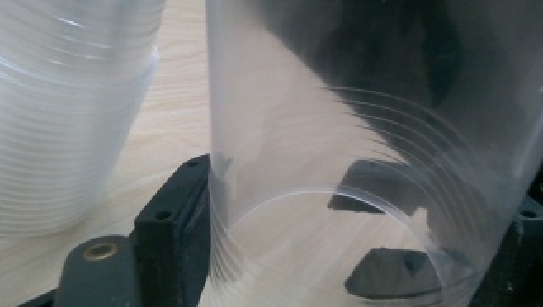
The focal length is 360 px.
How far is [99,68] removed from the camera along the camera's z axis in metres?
0.133

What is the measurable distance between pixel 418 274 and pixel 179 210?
4.9cm

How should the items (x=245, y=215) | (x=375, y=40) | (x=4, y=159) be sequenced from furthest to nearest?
(x=4, y=159), (x=245, y=215), (x=375, y=40)

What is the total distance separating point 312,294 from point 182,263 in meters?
0.027

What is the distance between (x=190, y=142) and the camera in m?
0.282

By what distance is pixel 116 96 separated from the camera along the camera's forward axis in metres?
0.147

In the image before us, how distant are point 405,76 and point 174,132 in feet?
0.812

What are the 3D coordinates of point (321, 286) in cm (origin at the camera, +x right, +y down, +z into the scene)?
(1.0, 2.6, 6.9)

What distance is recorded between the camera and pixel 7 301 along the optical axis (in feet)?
0.500

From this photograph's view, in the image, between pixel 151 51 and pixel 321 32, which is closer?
pixel 321 32

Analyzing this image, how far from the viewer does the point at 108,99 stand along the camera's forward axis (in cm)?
14.5

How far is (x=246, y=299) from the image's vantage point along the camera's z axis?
0.076 m

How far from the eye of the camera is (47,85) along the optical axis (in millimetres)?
126

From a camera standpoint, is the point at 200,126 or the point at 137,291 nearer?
the point at 137,291

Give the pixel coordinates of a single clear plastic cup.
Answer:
(340,174)

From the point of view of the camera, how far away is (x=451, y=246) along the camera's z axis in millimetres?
66

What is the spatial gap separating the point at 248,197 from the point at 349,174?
0.066 ft

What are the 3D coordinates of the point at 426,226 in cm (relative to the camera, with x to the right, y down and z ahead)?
(2.8, 1.3, 6.4)
